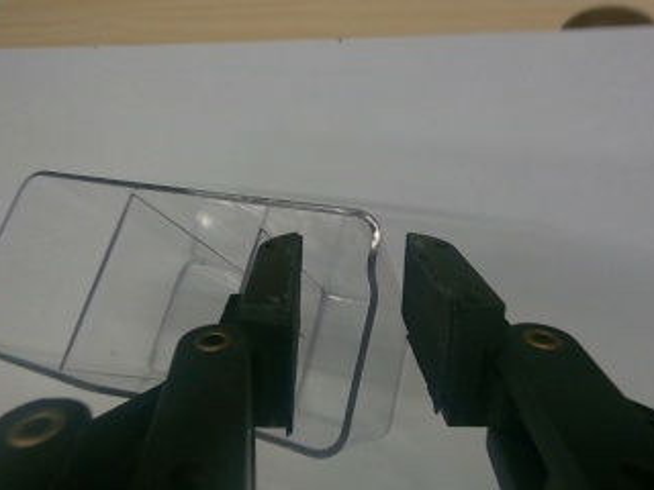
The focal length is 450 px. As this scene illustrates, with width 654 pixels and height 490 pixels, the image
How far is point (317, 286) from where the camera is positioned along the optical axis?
217 mm

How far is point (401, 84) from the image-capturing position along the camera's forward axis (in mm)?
248

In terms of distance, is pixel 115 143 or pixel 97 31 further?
pixel 97 31

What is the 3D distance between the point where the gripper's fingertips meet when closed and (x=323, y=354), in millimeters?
103

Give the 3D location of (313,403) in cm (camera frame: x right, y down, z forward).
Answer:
(-0.6, 7.1, 19.9)

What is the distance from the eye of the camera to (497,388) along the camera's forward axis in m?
0.07

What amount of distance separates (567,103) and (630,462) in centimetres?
20.9

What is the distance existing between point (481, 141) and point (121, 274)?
209 millimetres

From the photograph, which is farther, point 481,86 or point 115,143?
point 115,143

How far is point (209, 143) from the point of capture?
271 millimetres

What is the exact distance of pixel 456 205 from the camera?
8.46 inches

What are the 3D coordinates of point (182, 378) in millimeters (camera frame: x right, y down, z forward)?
(-21, 20, 65)

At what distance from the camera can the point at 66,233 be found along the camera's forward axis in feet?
0.90

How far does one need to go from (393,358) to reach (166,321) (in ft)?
0.40

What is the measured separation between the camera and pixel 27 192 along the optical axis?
299 mm

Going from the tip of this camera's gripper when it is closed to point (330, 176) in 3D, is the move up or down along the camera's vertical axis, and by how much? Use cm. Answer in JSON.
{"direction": "up", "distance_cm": 4.3}

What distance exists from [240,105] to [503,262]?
0.18 m

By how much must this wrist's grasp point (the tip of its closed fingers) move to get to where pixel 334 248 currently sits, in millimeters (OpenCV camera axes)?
(-3, -5, 76)

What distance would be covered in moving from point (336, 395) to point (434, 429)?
4.3cm

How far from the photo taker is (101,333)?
0.24m

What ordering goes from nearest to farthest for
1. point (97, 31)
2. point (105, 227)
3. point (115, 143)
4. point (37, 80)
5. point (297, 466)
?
point (297, 466) < point (105, 227) < point (115, 143) < point (37, 80) < point (97, 31)

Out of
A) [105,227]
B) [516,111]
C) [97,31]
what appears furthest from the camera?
[97,31]

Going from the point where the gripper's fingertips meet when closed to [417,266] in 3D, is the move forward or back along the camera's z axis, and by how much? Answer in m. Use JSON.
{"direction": "back", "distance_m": 0.018}

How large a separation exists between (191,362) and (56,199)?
0.909 feet

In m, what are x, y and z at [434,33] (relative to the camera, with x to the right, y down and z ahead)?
(0.068, -0.135, 0.283)

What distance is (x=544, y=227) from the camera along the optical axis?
20.0cm

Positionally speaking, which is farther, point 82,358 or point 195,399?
point 82,358
